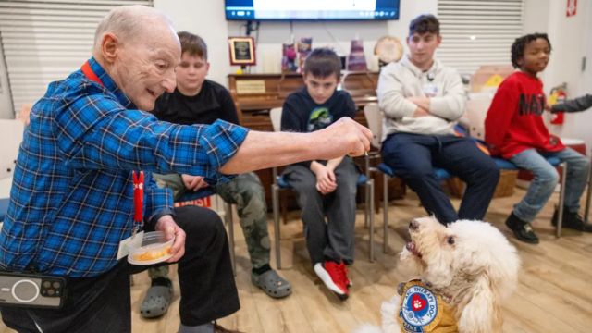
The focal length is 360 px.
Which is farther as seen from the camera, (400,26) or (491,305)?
(400,26)

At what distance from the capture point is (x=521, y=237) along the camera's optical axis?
2.44 meters

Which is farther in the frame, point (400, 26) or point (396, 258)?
point (400, 26)

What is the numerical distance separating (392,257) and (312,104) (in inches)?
42.6

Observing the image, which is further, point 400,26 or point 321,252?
point 400,26

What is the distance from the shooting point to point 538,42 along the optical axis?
2393 millimetres

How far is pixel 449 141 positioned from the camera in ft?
7.17

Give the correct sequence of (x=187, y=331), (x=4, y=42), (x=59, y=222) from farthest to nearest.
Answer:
(x=4, y=42), (x=187, y=331), (x=59, y=222)

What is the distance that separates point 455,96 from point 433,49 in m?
0.33

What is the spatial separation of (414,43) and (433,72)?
25 centimetres

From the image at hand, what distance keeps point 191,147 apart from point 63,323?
0.59 metres

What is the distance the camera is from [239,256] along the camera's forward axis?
7.72 ft

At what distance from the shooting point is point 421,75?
2.35 meters

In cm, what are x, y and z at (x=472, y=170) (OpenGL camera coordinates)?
(101, -2, -206)

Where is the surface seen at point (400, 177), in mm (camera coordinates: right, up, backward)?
(608, -62, -2090)

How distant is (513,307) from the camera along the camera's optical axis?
171 cm

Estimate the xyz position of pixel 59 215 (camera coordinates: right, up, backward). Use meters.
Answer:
(-0.55, -0.11, -0.84)

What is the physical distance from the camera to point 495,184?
6.76ft

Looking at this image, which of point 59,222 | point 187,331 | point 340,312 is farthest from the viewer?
point 340,312

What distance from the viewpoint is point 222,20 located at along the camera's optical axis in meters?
3.36

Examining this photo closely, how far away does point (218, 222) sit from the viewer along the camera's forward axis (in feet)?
4.27

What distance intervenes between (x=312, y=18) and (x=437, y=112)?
5.94 feet

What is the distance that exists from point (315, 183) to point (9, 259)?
1.31 meters
